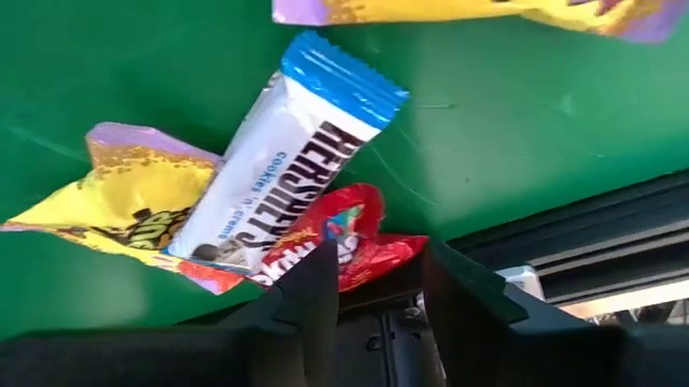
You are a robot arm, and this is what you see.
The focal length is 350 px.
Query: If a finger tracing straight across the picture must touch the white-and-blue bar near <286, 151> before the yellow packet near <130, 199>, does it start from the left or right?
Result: right
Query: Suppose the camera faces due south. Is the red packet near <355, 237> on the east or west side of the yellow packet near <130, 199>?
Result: west
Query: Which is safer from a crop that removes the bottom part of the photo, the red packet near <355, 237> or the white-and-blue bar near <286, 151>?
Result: the white-and-blue bar
